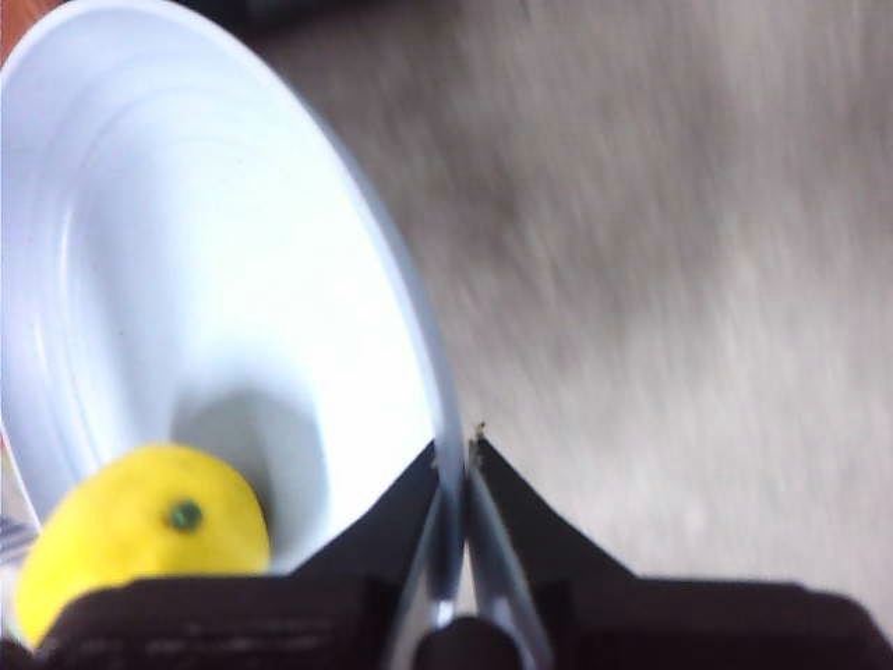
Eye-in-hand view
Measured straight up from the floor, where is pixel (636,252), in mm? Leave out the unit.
0

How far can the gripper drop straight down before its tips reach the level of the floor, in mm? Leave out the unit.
101

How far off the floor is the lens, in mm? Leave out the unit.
200

